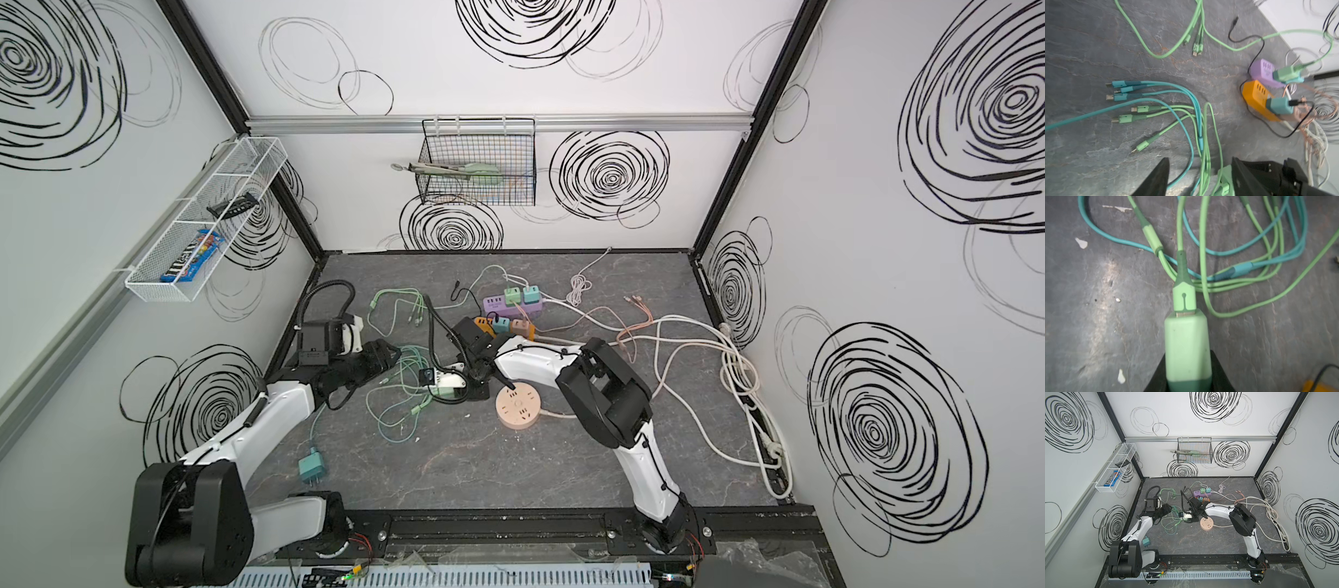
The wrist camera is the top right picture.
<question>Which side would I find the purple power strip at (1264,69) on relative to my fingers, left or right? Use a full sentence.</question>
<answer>With the gripper as reference, the purple power strip at (1264,69) sits to the right.</answer>
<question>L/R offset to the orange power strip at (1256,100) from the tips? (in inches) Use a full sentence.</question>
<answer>The lateral move that lines the hand up with the orange power strip at (1256,100) is 5in right.</answer>
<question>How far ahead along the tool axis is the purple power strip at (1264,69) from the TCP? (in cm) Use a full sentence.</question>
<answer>The approach-axis offset between the TCP and the purple power strip at (1264,69) is 23cm.</answer>
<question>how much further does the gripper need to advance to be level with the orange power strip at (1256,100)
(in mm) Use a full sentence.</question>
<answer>In the pointing direction, the distance still to close between the jaws and the orange power strip at (1256,100) is 172mm.</answer>
